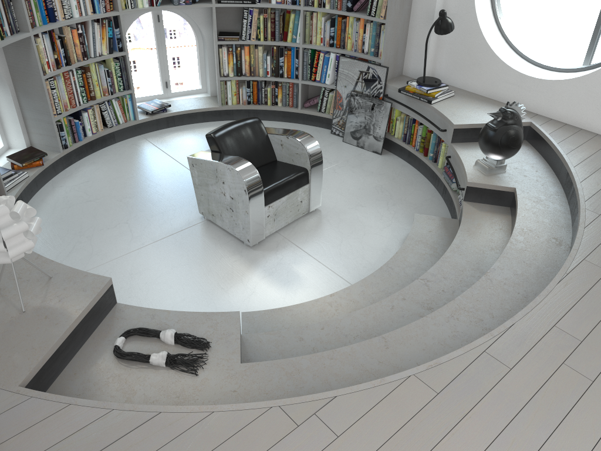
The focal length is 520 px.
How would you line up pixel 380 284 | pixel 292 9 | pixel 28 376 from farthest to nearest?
pixel 292 9 > pixel 380 284 > pixel 28 376

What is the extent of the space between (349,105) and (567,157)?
2247 millimetres

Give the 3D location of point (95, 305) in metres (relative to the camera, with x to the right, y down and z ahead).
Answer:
(-1.01, 0.47, 2.56)

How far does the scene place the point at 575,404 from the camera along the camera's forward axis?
2.11 meters

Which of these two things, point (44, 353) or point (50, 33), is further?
point (50, 33)

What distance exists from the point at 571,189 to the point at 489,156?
61 cm

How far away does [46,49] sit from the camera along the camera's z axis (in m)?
4.51

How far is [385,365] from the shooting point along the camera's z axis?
2452mm

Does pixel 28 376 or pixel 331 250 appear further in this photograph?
pixel 331 250

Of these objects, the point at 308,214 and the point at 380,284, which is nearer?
the point at 380,284

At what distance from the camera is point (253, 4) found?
534 cm

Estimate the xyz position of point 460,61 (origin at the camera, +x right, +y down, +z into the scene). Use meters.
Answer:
(1.54, -1.43, 5.00)

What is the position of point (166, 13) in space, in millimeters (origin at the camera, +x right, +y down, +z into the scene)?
(-7753, -11330, 30077)

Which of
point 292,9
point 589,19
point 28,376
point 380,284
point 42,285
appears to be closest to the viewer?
point 28,376

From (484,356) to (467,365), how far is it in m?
0.10

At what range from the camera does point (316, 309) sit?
3238 millimetres

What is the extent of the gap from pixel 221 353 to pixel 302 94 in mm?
3922

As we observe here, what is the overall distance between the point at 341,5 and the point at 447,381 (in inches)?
160

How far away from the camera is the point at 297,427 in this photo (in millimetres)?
1979

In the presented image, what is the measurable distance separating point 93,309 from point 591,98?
13.2 feet

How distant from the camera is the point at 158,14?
558 centimetres

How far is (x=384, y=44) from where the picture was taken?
16.4 ft

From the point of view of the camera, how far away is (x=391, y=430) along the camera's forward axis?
198 centimetres
